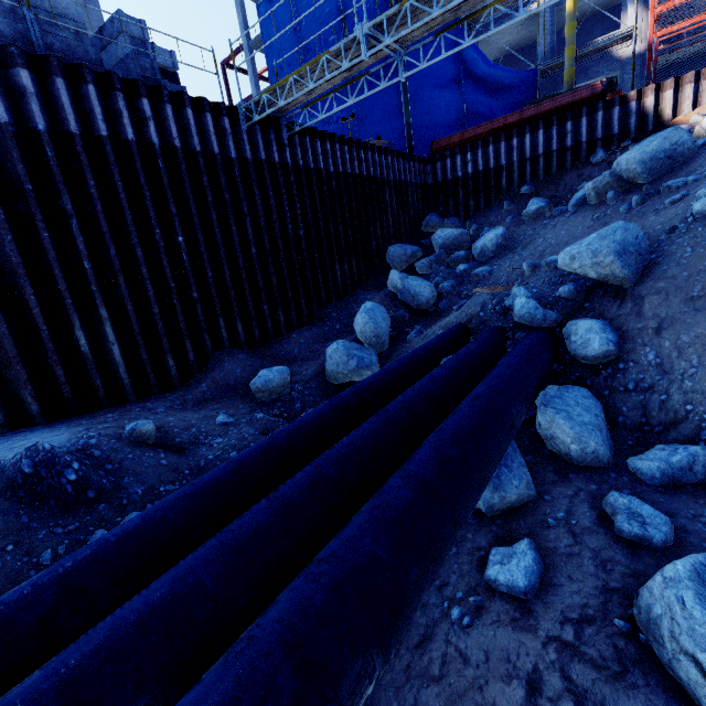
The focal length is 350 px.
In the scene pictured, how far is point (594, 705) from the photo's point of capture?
2.28 meters

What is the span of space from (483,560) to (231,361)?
7.09 m

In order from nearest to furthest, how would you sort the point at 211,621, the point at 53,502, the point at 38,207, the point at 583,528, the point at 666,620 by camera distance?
the point at 211,621 → the point at 666,620 → the point at 583,528 → the point at 53,502 → the point at 38,207

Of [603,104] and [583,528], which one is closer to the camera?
[583,528]

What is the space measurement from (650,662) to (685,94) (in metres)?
17.2

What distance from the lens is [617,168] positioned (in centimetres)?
1011

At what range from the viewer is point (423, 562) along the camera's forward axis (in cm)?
227

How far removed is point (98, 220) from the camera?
7.02 metres

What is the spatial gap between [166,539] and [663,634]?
3556 mm

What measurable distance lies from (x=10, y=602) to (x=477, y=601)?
11.1 ft

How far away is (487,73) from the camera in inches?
775

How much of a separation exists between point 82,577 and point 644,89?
63.1ft

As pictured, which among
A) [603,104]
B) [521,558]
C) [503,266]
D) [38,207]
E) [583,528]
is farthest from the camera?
[603,104]

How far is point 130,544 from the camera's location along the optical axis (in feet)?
8.48

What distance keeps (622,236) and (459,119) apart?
65.3 ft

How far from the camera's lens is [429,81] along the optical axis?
22.0m

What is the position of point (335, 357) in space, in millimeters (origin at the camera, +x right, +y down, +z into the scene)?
(-397, 115, 8195)

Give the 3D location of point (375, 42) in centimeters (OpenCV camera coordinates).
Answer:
(47, -646, 735)

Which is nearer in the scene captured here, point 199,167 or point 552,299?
point 552,299

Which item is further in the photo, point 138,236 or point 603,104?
point 603,104

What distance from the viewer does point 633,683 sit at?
7.59 feet

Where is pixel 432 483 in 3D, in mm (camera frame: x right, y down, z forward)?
(618, 1010, 2729)

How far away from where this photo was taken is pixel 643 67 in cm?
1773
